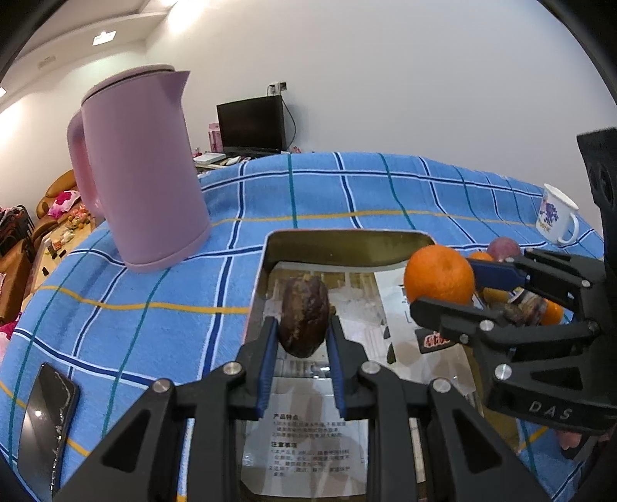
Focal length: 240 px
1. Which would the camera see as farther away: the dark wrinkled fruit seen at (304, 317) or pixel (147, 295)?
Pixel (147, 295) is farther.
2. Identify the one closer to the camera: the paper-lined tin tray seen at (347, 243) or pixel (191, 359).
Pixel (191, 359) is in front.
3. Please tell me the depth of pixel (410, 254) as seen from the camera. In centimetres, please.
Somewhere near 20.9 centimetres.
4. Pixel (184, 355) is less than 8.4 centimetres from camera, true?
no
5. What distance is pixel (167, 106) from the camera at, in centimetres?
17.1 centimetres.
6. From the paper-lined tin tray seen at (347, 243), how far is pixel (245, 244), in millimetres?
122 millimetres or so.
